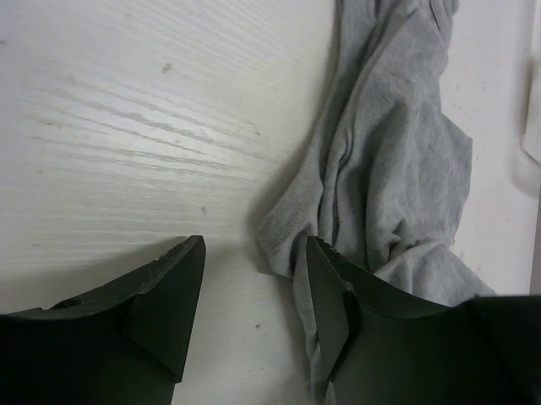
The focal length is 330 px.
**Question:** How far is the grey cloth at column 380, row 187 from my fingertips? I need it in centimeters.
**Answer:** 8.9

